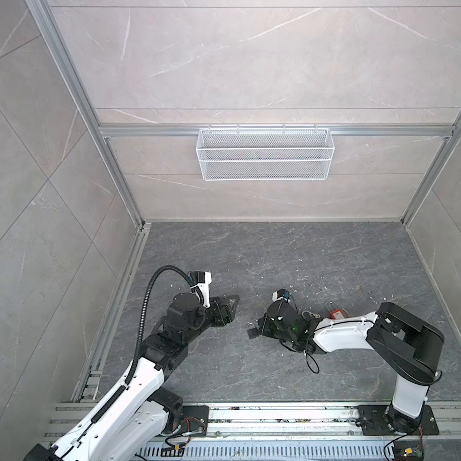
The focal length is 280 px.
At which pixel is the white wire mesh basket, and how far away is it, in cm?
(224, 158), 102.3 cm
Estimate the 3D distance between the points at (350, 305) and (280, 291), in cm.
28.0
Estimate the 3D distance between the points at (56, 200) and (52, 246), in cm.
12.7
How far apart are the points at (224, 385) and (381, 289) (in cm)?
63.4
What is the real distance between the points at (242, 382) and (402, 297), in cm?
62.5
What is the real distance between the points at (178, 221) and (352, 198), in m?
0.757
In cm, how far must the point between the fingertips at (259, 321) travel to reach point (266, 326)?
10.6
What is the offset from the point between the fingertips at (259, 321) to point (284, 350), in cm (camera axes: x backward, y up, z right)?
3.9, -8.1, 7.8
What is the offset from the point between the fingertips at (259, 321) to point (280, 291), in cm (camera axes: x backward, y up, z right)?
4.4, 10.7, 6.7
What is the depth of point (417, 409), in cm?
60.3
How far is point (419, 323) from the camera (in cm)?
51.0
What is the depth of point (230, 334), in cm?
90.7
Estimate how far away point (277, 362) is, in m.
0.852
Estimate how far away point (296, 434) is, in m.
0.744
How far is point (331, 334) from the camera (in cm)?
61.5
